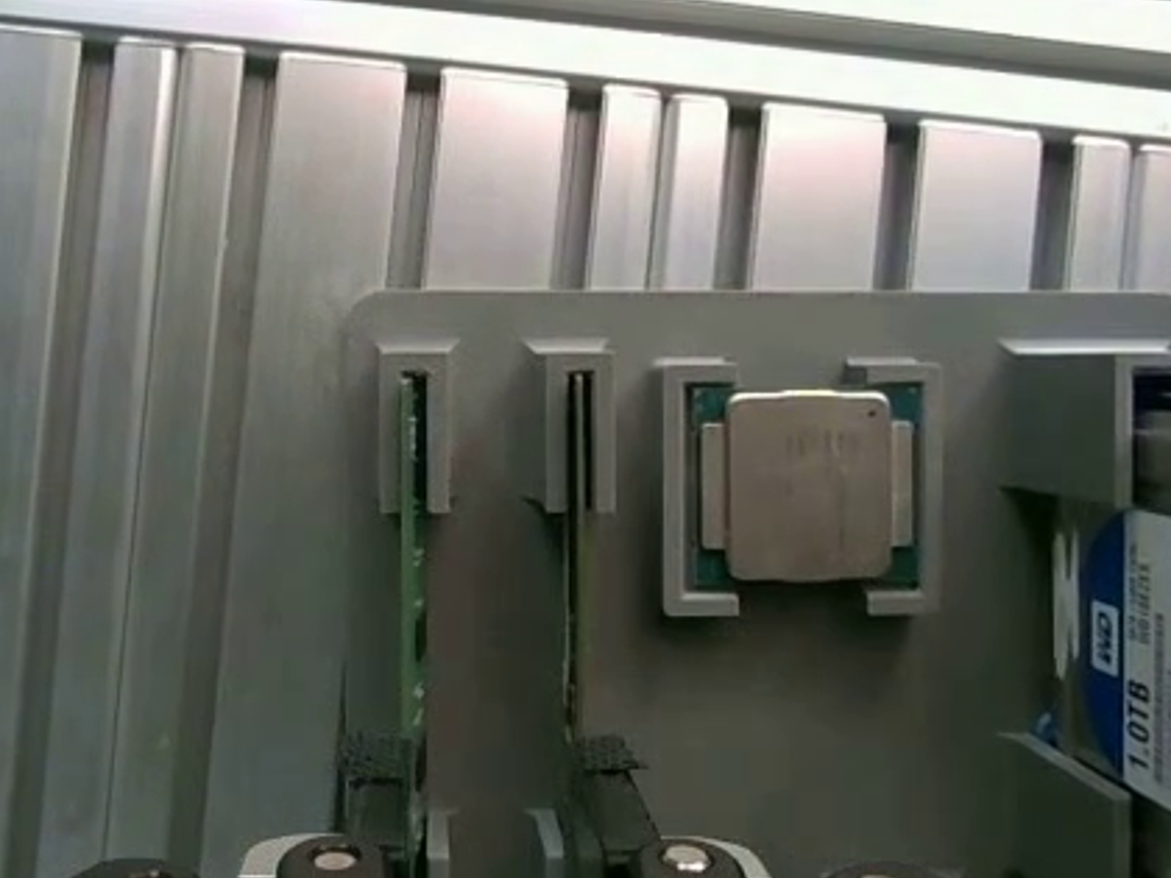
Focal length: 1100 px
How wide should I open the fingers to get around the square silver processor (mm)?
The breadth of the square silver processor is about 38 mm.
What's the range from the camera to the square silver processor (mm)?
Along the camera's viewing axis, the square silver processor is 249 mm out.
